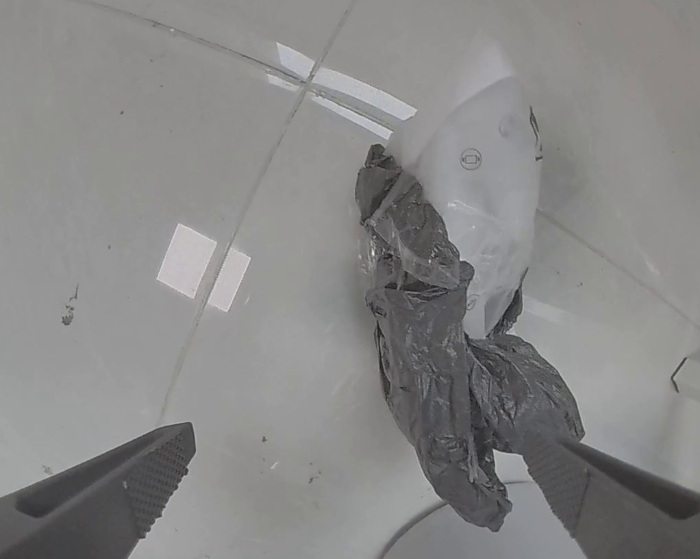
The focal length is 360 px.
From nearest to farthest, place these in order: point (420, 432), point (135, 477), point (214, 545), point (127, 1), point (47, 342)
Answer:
point (135, 477) → point (420, 432) → point (127, 1) → point (47, 342) → point (214, 545)

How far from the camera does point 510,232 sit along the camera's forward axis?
128 mm

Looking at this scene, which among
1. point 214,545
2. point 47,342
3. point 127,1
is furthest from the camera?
point 214,545

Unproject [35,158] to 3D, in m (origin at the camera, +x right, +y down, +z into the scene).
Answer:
(-0.195, -0.072, 0.167)

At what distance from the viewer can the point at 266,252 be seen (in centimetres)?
19.2

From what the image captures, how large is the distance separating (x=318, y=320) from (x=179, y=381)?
92mm

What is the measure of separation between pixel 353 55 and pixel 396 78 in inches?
1.09

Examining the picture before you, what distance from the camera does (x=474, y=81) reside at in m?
0.114

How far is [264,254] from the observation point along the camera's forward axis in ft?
0.628

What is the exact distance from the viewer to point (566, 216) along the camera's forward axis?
0.679 feet

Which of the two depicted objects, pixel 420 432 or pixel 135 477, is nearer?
pixel 135 477

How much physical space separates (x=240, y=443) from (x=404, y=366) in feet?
0.456

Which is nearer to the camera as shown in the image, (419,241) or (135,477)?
(135,477)

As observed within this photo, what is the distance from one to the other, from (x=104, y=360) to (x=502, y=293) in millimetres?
228

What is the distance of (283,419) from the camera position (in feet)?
0.680

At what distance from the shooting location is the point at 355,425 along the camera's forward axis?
0.213 m

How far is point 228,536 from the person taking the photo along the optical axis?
0.218 metres

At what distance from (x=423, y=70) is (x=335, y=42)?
0.175 feet

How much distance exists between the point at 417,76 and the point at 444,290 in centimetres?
13.3

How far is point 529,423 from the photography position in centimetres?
11.2

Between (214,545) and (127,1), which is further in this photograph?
(214,545)

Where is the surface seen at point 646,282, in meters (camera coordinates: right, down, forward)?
(0.226, 0.005, 0.223)

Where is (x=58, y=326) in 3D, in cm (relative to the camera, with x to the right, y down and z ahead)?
(-18.3, 3.2, 18.5)
